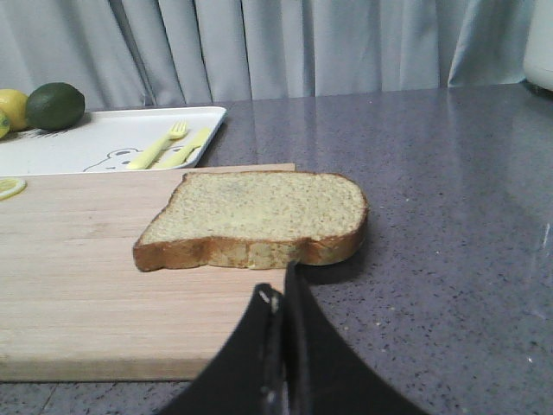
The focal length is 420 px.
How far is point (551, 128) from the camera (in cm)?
50.2
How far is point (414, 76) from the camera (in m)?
0.724
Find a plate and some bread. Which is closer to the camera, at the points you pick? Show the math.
Plate: at (106, 138), depth ~ 58.2 cm
Bread: at (244, 220), depth ~ 27.4 cm
Compare the depths: 27.4 < 58.2
Closer: bread
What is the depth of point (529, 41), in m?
0.631
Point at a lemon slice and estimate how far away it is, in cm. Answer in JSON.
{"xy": [12, 189], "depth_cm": 38.7}
